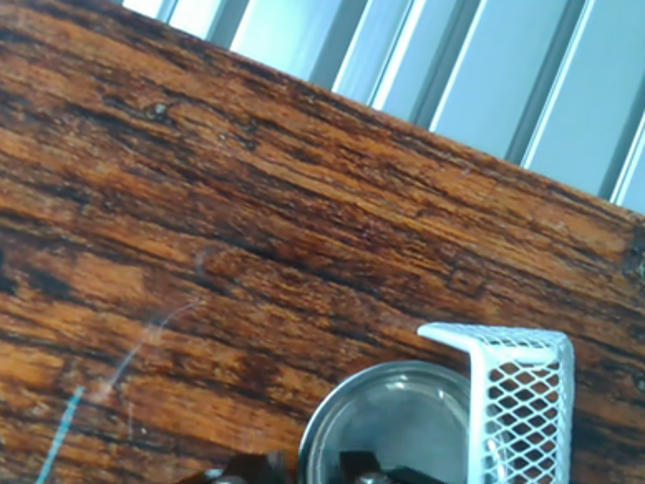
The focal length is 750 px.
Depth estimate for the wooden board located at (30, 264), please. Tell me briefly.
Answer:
0.260 m.
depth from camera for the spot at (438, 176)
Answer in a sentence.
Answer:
It's about 0.283 m away.
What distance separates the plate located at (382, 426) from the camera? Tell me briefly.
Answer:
About 0.276 m from the camera.
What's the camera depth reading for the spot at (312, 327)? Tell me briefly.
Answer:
Maybe 0.274 m.
